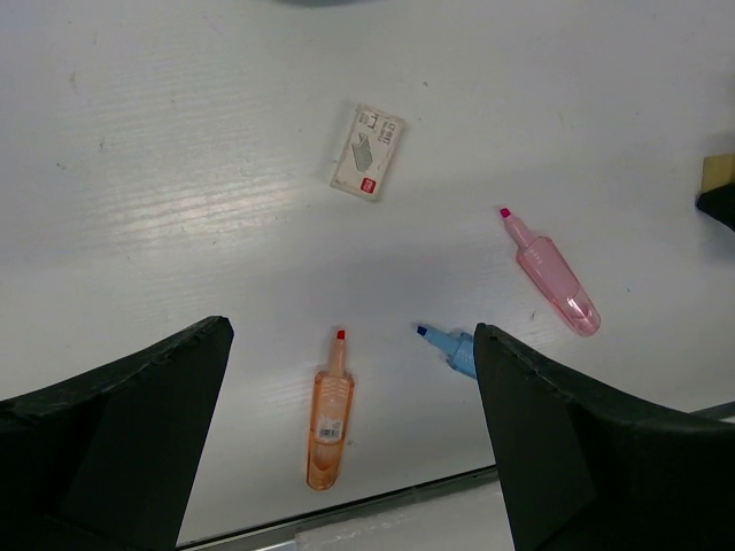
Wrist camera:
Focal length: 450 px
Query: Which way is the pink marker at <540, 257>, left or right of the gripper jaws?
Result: right
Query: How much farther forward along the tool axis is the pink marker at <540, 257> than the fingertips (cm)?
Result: approximately 13.1cm
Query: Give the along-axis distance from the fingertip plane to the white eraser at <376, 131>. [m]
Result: approximately 0.168m
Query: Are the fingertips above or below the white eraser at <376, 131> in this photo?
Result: below
